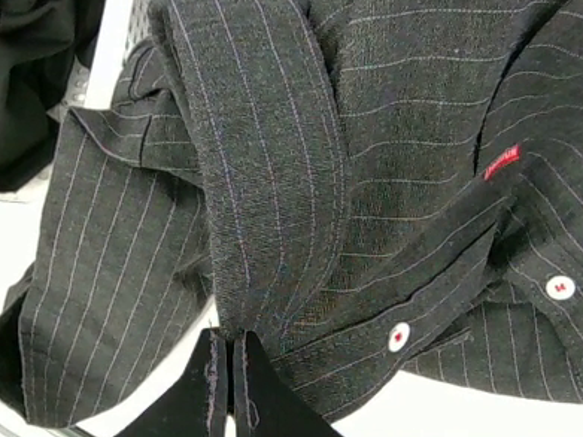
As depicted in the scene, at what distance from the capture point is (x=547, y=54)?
0.194 m

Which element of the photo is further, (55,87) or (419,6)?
(55,87)

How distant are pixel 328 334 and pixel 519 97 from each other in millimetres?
103

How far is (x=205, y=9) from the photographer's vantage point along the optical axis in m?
0.137

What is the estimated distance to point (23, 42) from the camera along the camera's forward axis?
13.38 inches

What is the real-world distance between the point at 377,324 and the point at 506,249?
0.110 metres

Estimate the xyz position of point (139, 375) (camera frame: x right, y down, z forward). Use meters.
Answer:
(-0.085, 0.088, 0.316)

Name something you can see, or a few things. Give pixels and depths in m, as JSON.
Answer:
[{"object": "pinstriped shirt", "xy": [427, 129], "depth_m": 0.166}]

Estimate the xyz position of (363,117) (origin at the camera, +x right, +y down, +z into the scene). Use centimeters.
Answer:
(1.8, -2.5, 15.2)

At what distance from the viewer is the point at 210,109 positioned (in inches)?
5.14

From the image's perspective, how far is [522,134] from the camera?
0.761 feet

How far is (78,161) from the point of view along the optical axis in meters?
0.260

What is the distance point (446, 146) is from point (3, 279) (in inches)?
13.00

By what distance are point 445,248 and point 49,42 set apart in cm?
26.6

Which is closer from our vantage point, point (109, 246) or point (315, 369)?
point (315, 369)

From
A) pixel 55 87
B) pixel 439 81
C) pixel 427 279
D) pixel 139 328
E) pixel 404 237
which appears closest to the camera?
pixel 439 81

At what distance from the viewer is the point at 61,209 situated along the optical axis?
268mm

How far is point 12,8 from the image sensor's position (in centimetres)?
34.2
